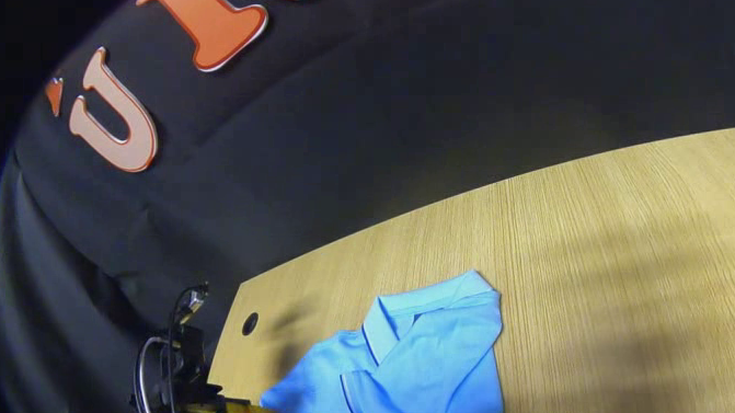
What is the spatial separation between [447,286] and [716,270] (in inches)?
11.51

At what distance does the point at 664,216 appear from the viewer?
0.916 feet

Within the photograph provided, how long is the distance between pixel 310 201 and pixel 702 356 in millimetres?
557

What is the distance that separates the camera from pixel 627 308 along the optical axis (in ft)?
0.76

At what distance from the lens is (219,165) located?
52.4cm

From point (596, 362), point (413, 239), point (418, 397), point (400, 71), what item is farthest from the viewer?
point (413, 239)

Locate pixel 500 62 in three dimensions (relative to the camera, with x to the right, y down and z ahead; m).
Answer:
(0.120, -0.181, 0.331)

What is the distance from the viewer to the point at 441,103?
15.33 inches

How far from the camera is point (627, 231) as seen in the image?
0.974 ft

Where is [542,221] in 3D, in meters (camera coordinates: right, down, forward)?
(0.209, 0.016, 0.386)

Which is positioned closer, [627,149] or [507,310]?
[507,310]

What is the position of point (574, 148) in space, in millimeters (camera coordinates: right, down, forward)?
(263, -102, 407)

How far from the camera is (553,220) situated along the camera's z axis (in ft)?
1.24

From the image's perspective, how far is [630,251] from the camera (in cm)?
27.6

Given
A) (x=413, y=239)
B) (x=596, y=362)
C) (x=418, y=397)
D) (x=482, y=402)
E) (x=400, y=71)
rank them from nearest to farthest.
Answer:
1. (x=596, y=362)
2. (x=482, y=402)
3. (x=418, y=397)
4. (x=400, y=71)
5. (x=413, y=239)

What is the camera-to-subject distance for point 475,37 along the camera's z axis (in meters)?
0.32

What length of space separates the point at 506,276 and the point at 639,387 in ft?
0.66

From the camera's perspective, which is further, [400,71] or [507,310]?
[400,71]

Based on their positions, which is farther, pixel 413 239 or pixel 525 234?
pixel 413 239

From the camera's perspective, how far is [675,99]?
0.29 meters

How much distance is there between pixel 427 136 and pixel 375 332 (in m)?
0.28

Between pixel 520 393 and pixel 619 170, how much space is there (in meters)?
0.35

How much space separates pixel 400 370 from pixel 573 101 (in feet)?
1.30
